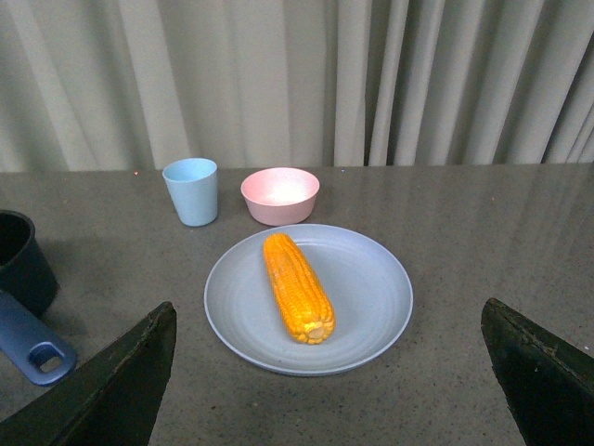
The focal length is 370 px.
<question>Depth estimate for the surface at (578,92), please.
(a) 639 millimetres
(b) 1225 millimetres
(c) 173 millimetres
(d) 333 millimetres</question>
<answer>a</answer>
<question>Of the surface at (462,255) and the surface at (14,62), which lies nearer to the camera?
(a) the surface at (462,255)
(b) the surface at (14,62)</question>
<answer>a</answer>
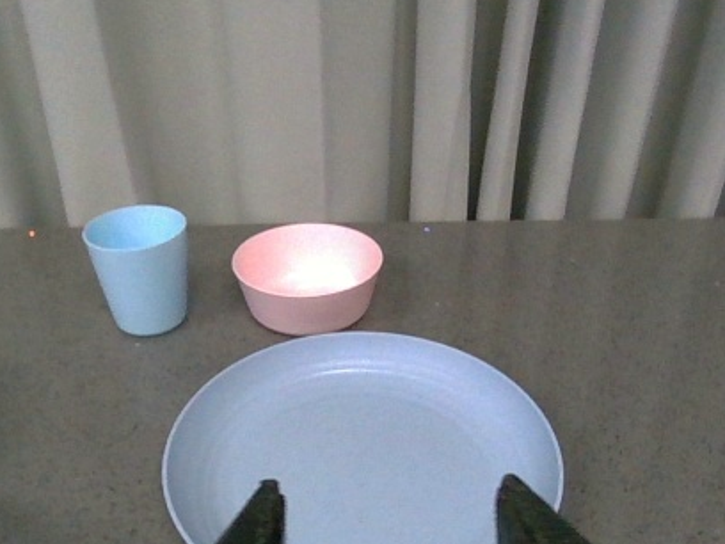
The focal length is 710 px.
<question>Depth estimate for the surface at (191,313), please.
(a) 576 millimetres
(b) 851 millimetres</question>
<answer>a</answer>
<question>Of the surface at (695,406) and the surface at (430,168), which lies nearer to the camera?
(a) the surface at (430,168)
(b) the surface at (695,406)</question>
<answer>b</answer>
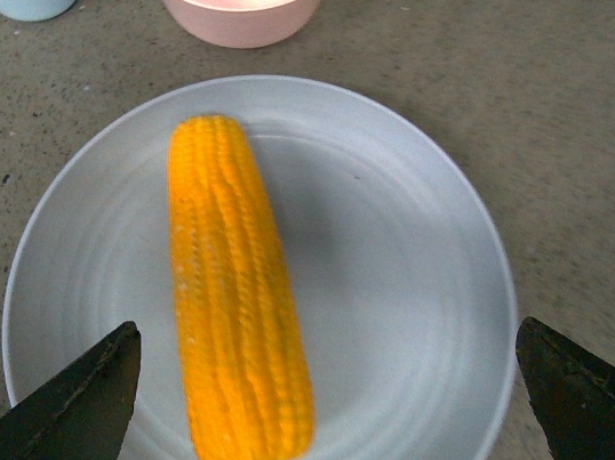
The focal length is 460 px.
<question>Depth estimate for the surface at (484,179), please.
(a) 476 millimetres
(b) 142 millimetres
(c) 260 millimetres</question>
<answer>c</answer>
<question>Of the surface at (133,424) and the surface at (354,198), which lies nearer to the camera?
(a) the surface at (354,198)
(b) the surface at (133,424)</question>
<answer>b</answer>
